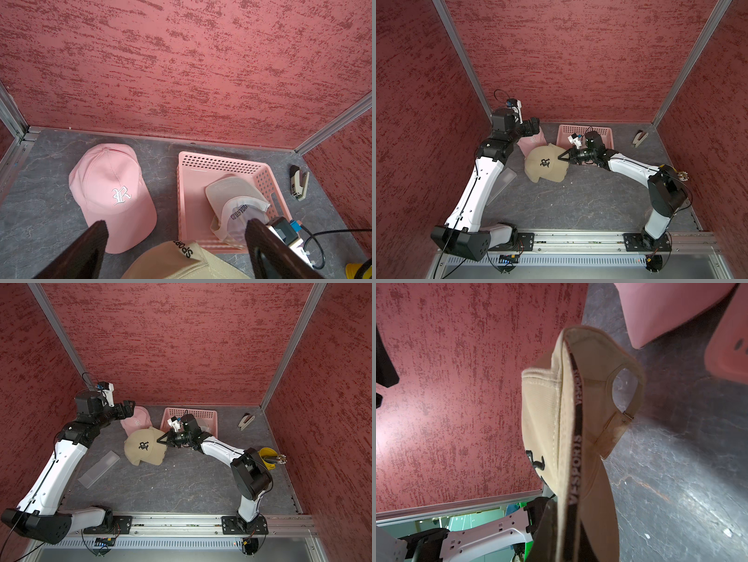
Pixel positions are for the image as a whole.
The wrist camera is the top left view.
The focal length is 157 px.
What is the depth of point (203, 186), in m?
0.533
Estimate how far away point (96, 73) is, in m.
0.418
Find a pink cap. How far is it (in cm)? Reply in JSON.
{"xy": [111, 188], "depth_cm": 36.3}
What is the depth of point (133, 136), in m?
0.585
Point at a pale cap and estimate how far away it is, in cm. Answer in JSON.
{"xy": [235, 200], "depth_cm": 50.6}
